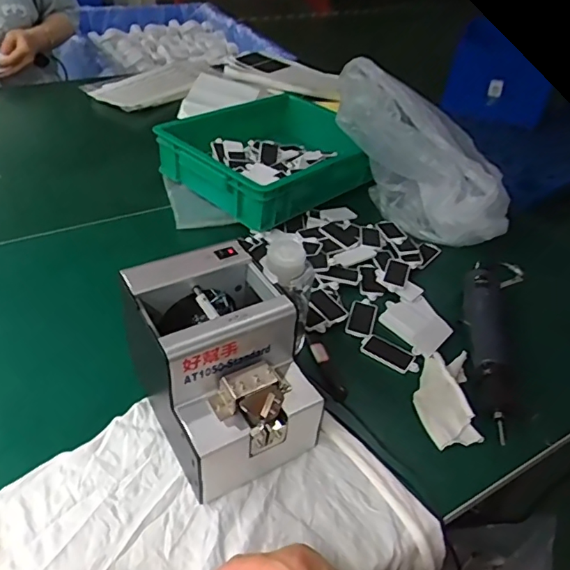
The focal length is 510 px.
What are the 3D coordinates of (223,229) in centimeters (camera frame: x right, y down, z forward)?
(-9.2, -8.2, 76.4)

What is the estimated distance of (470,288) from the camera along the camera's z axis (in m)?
0.667

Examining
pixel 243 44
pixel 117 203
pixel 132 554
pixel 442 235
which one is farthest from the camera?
pixel 243 44

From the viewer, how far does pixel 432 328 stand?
639 millimetres

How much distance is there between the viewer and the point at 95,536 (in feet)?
1.416

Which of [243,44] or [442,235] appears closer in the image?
[442,235]

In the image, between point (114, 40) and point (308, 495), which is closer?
point (308, 495)

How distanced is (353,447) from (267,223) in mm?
365

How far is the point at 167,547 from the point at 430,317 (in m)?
0.400

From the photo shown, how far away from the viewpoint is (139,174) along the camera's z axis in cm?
88.2

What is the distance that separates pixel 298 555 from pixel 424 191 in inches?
22.64

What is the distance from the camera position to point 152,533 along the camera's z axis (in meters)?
0.437

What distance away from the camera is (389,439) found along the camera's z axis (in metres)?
0.518

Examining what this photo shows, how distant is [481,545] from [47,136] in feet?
3.702

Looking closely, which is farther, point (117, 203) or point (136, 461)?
point (117, 203)

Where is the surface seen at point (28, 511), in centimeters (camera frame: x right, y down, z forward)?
(-22.0, 19.5, 44.2)

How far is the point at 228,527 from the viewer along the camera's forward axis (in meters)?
0.445

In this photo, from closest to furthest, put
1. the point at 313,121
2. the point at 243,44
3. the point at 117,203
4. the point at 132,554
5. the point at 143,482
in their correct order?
the point at 132,554
the point at 143,482
the point at 117,203
the point at 313,121
the point at 243,44

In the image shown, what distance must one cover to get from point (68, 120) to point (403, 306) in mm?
813

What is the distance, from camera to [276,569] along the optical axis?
1.186 ft

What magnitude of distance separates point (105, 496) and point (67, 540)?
44mm

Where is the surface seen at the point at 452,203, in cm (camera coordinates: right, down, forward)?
(24.2, -11.8, 74.1)

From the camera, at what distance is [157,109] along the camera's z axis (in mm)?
1056
